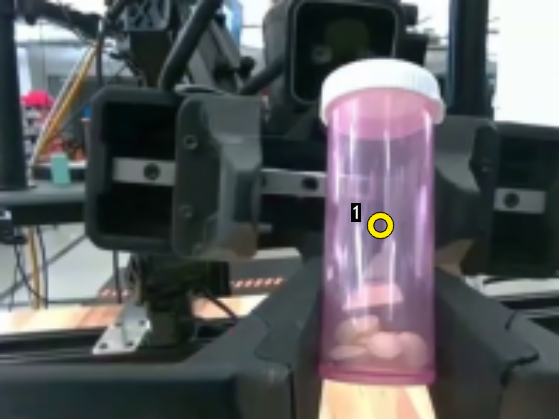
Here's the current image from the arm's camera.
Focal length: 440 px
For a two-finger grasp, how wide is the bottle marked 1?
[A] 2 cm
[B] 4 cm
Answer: [A] 2 cm
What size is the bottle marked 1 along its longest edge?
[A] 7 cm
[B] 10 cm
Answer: [A] 7 cm
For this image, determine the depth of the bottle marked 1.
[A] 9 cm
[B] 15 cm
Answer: [A] 9 cm
